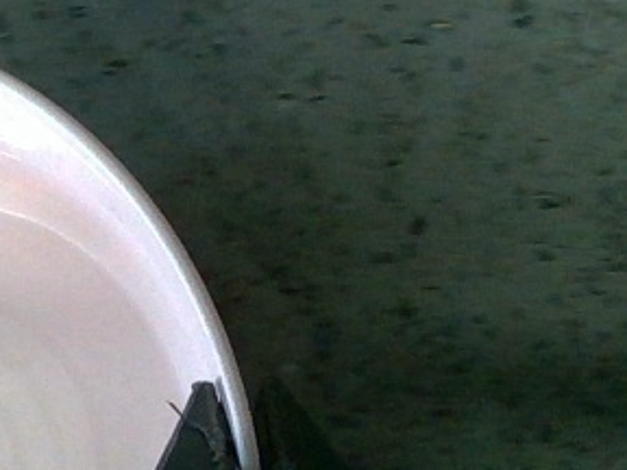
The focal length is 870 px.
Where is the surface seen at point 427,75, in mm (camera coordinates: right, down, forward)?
(18, -25, 141)

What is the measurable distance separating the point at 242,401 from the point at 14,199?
0.062 metres

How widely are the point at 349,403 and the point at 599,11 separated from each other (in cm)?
7.1

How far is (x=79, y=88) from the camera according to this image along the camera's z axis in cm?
14.6

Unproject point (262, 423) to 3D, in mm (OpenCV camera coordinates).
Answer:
(-6, 20, 91)

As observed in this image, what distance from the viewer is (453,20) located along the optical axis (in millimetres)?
142

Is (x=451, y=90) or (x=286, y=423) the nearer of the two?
(x=286, y=423)

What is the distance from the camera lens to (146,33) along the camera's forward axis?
147 mm

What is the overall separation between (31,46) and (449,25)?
0.071m

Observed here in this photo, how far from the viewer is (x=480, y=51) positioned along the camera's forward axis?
0.141 m

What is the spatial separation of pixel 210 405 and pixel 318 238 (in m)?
0.049

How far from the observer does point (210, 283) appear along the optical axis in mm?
137

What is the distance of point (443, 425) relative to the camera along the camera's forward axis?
131mm

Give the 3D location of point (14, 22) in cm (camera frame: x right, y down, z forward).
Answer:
(-5.4, -3.8, 15.0)

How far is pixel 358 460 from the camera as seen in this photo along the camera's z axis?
0.428 ft

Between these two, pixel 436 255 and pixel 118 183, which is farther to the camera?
pixel 436 255

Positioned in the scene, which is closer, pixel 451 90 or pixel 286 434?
pixel 286 434

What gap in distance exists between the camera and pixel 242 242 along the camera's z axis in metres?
0.138

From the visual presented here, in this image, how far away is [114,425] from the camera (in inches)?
5.03

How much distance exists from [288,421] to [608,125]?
74 mm

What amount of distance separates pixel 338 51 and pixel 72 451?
76mm
